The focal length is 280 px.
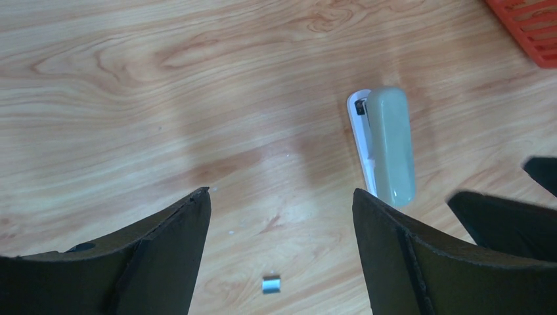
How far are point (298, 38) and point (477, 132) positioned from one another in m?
0.22

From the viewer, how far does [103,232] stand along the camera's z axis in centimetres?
21.6

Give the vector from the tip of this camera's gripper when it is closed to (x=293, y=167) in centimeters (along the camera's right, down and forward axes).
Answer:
(1.1, -1.1, 10.5)

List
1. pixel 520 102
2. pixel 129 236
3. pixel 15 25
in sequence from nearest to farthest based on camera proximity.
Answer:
pixel 129 236 < pixel 15 25 < pixel 520 102

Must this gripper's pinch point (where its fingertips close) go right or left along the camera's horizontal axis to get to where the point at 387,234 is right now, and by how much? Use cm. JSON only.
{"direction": "right", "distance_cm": 3.8}

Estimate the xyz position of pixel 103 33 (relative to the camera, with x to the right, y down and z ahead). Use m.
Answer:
(-0.132, -0.093, 0.205)

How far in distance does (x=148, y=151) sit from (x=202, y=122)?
0.155 feet

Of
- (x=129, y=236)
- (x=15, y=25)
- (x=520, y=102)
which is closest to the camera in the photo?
(x=129, y=236)

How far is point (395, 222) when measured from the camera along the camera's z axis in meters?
0.10

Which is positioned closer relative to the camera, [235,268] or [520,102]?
[235,268]

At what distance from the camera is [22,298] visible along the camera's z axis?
0.149 feet

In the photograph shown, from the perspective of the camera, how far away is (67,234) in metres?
0.21

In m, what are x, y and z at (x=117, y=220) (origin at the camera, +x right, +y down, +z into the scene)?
(-0.129, 0.047, 0.219)

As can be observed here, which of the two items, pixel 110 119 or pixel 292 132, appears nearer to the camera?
pixel 110 119

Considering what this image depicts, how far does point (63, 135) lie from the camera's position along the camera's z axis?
20.4 centimetres

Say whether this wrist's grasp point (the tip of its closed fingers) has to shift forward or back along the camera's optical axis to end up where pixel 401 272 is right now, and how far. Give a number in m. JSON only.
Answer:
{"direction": "back", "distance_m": 0.062}

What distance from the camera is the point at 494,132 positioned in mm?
316

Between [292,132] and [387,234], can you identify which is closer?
[387,234]

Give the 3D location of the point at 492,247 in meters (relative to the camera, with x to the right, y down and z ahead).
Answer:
(0.113, 0.048, 0.153)

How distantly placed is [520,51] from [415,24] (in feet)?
0.47

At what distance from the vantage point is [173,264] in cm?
9.8

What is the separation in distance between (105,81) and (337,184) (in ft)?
0.69

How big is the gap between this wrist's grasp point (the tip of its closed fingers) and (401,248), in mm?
73

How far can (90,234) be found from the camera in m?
0.21

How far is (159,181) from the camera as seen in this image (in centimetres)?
22.5

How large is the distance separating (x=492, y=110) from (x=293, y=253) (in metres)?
0.27

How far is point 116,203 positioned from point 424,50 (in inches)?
12.27
